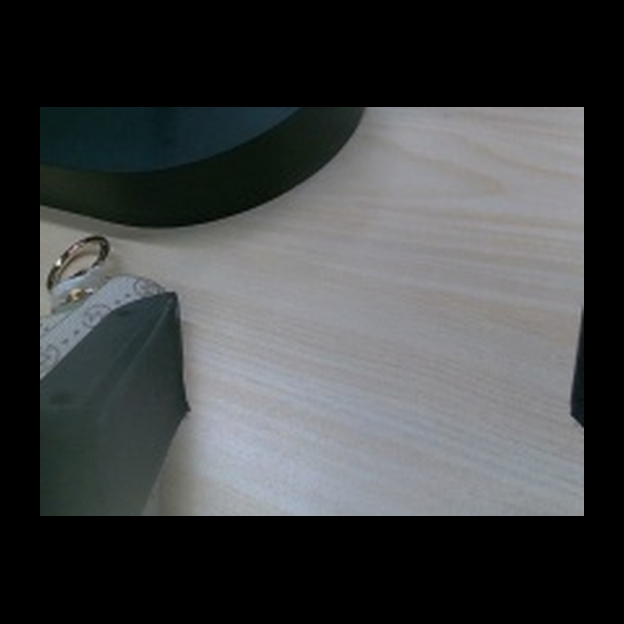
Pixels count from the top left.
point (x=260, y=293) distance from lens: 19.7 centimeters
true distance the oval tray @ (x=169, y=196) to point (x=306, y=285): 6.5 centimeters
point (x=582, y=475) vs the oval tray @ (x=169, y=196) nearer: Point (x=582, y=475)
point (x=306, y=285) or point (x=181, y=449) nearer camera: Point (x=181, y=449)
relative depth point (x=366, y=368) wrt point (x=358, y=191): -4.5 centimeters
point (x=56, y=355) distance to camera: 16.4 centimeters
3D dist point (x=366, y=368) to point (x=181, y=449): 6.0 centimeters
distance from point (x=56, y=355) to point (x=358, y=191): 12.0 centimeters
